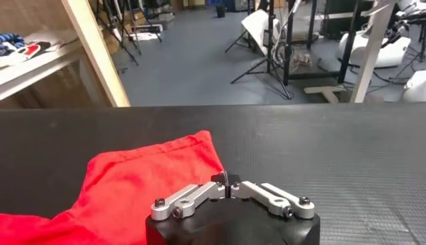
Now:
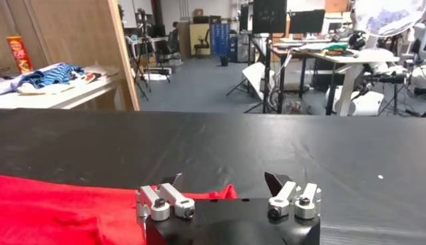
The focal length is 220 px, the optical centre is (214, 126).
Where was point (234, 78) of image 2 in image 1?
[233, 31]
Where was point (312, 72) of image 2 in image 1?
[322, 17]
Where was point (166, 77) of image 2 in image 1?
[157, 36]
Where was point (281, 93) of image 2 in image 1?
[288, 47]
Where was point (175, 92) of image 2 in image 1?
[168, 52]
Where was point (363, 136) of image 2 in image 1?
out of view
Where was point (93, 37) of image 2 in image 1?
out of view
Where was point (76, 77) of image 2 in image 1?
[10, 51]
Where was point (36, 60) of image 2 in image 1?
out of view
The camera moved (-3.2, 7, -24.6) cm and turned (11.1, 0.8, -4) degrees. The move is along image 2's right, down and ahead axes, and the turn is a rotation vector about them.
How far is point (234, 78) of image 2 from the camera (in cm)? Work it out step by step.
In image 1: (233, 31)
Lens distortion: small
Without the rotation = (233, 31) rotated by (-11.1, -0.8, 4) degrees = (234, 80)
Disparity in y = 80 - 78 = 2 px, too small to triangulate
Depth by eye ~ 440.5 cm
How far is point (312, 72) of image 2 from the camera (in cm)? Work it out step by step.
In image 1: (322, 17)
Lens distortion: small
Without the rotation = (322, 17) rotated by (-11.1, -0.8, 4) degrees = (316, 73)
Disparity in x = 316 - 312 = 4 px, too small to triangulate
Depth by eye ~ 372.4 cm
